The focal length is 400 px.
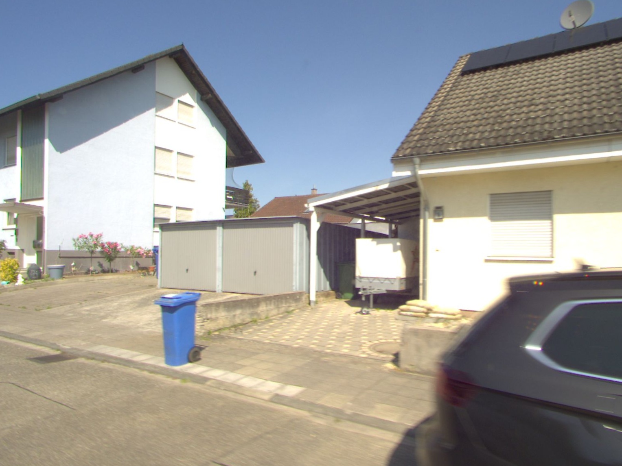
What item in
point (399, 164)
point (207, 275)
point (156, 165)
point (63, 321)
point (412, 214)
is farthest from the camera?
point (156, 165)

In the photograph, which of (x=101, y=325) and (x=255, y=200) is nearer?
(x=101, y=325)

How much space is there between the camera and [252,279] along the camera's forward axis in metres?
11.2

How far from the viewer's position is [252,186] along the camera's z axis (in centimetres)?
6393

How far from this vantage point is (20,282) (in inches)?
577

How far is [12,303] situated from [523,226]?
1338cm

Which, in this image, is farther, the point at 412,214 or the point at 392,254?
the point at 412,214

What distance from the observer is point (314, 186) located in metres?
42.2

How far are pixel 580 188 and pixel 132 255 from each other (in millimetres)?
18382

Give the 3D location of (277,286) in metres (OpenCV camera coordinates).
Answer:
(-0.87, 1.39, 10.71)

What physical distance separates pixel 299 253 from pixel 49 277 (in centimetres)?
1103

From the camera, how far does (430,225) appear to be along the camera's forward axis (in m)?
8.32

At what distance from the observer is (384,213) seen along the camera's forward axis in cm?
1276

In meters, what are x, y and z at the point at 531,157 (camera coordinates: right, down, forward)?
(3.87, -1.27, 6.77)

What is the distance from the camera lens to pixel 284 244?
10657mm

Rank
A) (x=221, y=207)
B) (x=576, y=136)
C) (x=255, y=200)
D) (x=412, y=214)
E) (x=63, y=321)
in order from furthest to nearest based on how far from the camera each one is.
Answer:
(x=255, y=200)
(x=221, y=207)
(x=412, y=214)
(x=63, y=321)
(x=576, y=136)

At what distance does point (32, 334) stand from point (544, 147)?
32.2 feet

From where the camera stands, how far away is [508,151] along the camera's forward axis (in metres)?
6.90

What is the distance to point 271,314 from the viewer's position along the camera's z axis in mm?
9015

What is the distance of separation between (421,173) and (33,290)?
13422 mm

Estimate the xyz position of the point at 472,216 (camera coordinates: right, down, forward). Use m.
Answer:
(3.27, -0.33, 7.86)

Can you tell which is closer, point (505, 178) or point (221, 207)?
point (505, 178)

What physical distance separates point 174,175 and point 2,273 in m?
8.26
